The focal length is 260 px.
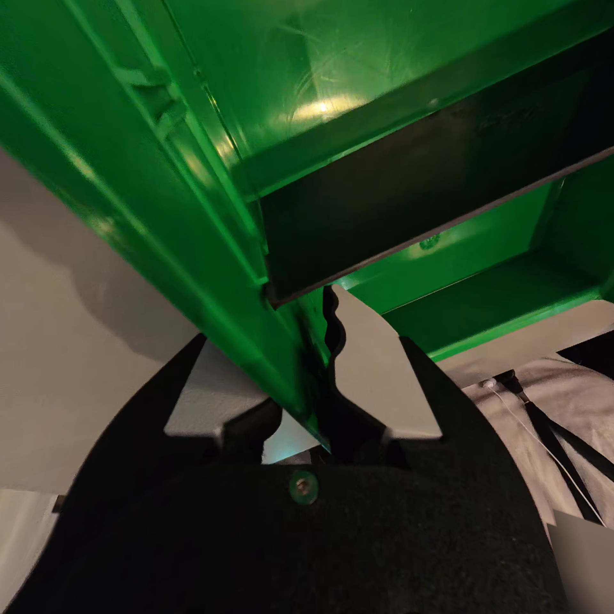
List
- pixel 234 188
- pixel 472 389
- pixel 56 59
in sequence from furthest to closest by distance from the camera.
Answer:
pixel 472 389 > pixel 234 188 > pixel 56 59

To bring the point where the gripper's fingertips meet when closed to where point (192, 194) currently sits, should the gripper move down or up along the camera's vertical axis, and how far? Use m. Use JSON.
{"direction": "up", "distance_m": 0.017}

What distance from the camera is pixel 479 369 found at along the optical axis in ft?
1.133

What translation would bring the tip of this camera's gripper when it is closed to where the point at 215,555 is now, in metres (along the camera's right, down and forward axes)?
(-0.014, 0.048, -0.103)

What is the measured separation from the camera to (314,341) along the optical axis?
0.124 metres

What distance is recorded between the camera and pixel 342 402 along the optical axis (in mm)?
70

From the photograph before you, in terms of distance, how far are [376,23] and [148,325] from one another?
0.194 metres

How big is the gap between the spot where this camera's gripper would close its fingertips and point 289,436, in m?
0.274

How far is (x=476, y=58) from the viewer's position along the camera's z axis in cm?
11.4

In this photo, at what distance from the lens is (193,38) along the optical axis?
91 millimetres

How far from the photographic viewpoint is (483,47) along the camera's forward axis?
0.366 feet

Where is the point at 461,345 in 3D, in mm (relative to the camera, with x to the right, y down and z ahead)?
(113, 28, 188)

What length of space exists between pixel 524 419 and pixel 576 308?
0.528ft

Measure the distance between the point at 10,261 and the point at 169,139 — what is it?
0.445 ft

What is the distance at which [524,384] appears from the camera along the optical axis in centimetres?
37.6

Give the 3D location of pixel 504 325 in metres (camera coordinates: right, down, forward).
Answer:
(0.142, 0.013, 0.185)

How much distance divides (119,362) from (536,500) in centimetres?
45.7

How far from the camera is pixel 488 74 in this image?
11.7cm

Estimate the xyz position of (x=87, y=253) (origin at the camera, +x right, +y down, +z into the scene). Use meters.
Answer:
(-0.113, -0.027, 0.132)

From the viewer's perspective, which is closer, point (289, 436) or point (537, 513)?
point (537, 513)

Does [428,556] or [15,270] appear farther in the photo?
[15,270]

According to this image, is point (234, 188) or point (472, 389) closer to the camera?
point (234, 188)

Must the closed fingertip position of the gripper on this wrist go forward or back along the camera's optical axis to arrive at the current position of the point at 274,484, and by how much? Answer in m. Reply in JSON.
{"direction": "back", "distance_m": 0.094}

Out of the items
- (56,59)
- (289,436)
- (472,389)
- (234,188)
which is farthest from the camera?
(472,389)

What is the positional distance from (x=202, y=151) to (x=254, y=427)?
0.257ft

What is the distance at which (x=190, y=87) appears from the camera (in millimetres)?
80

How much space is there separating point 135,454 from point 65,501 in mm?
12
